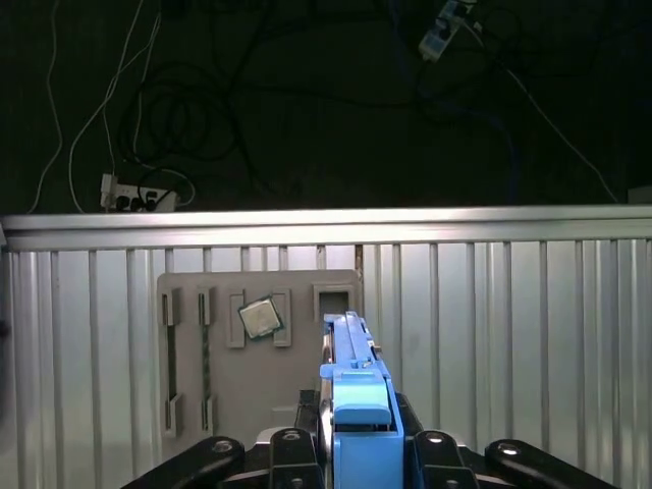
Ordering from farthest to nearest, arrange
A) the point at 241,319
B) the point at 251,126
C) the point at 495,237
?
the point at 251,126 → the point at 495,237 → the point at 241,319

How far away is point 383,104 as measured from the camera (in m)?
1.254

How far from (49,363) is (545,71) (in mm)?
1480

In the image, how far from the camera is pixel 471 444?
1.417 feet

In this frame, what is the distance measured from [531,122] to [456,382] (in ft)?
3.713

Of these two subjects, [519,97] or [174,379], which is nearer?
[174,379]

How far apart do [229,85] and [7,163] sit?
73.4cm

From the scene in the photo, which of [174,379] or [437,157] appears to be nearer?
[174,379]

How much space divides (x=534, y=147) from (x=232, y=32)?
1015 mm

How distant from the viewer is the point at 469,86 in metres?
1.264

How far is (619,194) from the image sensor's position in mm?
1290

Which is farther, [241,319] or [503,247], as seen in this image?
[503,247]

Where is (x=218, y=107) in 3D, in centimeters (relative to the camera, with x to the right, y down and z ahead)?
(-33.2, -44.1, 123.9)

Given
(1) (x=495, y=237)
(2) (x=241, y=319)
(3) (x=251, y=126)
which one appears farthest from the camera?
(3) (x=251, y=126)

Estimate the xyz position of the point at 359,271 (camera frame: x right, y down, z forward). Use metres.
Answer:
(0.035, 0.023, 0.433)

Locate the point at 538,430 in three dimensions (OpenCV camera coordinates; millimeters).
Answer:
(231, 197, 434)

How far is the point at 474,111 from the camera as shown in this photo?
1267 millimetres

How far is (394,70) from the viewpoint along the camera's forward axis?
1.252 meters

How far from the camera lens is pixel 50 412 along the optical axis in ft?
1.374

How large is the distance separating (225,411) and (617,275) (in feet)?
1.467

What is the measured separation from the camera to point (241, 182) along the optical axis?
1244mm

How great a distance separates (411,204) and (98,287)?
1.003 meters

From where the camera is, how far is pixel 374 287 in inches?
16.85
